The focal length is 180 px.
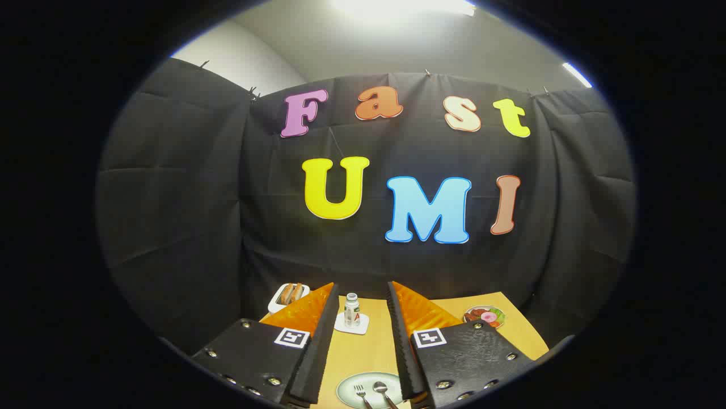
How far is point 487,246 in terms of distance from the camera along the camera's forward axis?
48.9 centimetres

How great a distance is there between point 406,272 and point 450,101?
656 millimetres

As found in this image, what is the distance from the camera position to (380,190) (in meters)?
0.52

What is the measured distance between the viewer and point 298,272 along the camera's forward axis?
1.915 feet

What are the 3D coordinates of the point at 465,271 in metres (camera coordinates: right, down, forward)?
(0.321, 0.240, 0.505)

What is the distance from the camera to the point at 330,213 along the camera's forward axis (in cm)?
54.7

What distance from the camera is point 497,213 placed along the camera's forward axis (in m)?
0.48

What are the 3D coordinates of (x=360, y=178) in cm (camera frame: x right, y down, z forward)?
(-2.3, -9.6, 52.5)

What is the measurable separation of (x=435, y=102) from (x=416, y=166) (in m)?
0.27

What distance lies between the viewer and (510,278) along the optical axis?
482 millimetres

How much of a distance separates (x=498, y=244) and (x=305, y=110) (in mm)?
835

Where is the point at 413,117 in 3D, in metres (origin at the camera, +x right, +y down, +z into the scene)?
(0.138, -0.317, 0.484)

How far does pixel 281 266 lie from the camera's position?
23.25 inches

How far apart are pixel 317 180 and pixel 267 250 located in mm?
358

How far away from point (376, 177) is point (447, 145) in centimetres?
24.6

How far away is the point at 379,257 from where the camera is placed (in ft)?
1.77

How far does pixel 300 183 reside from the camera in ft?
1.82

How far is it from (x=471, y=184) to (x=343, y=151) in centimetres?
40.6
